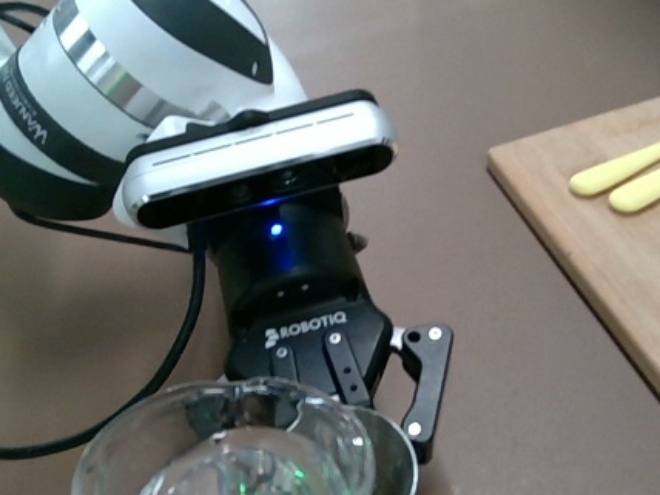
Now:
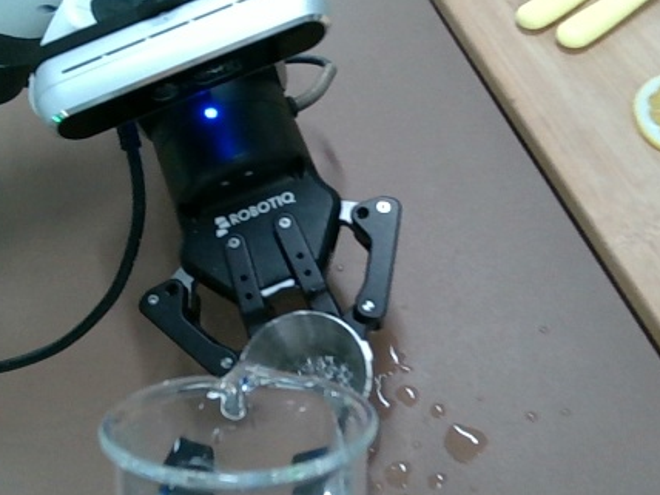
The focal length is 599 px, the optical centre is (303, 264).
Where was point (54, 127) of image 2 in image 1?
[134, 212]
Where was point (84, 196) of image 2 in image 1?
[144, 318]
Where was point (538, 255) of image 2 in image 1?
[601, 404]
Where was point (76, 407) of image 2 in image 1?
out of view
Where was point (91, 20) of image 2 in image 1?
[187, 134]
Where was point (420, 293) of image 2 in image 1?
[473, 434]
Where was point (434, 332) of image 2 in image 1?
[488, 476]
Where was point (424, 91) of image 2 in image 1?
[480, 245]
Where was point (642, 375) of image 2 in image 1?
out of view
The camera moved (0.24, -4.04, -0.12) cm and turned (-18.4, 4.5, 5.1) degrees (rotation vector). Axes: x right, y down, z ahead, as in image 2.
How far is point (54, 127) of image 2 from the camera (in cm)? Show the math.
Same point in image 1: (134, 212)
Lens distortion: small
Corrected for the turn = (134, 212) rotated by (18.4, -4.5, -5.1) degrees = (52, 21)
Parallax in y = 21 - 127 = -106 px
Pixels from centre = 21 - 264 = -243 px
Depth = (focal length × move down - pixels from centre × move ahead) / parallax = (599 × (-4.04) - (-243) × (-0.12)) / (-106) = (-2419.96 - 29.16) / (-106) = -2449.12 / (-106) = 23.1 cm
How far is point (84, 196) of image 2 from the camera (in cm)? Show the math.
Same point in image 1: (144, 318)
Lens distortion: small
Corrected for the turn = (144, 318) rotated by (18.4, -4.5, -5.1) degrees = (85, 139)
Parallax in y = 139 - 196 = -57 px
Pixels from centre = 139 - 264 = -125 px
Depth = (focal length × move down - pixels from centre × move ahead) / parallax = (599 × (-4.04) - (-125) × (-0.12)) / (-57) = (-2419.96 - 15) / (-57) = -2434.96 / (-57) = 42.7 cm
